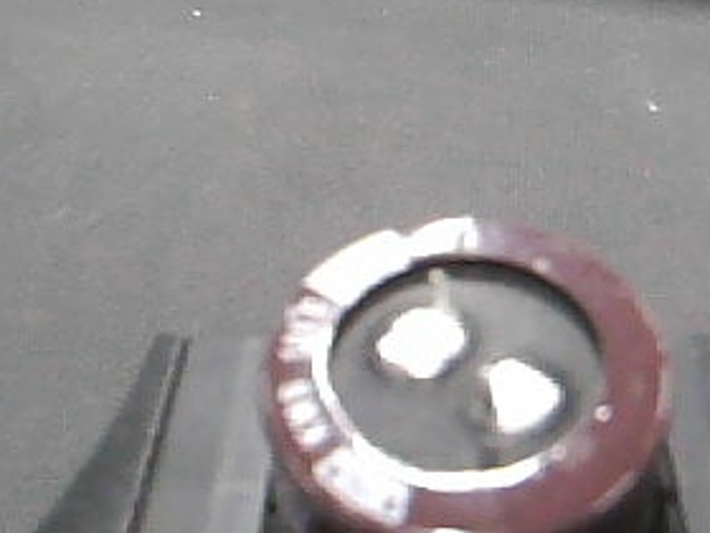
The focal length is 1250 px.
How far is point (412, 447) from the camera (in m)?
0.088
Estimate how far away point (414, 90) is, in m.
0.764
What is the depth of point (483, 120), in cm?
74.5
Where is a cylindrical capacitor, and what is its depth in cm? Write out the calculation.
Location: (467, 394)
Edges: (277, 477), (658, 477)
Size in the image = 658 − 277 = 381 px
True size ≈ 2.7 cm
Distance from the camera = focal length × true size / size in the image = 1250 × 2.7 / 381 = 8.9 cm
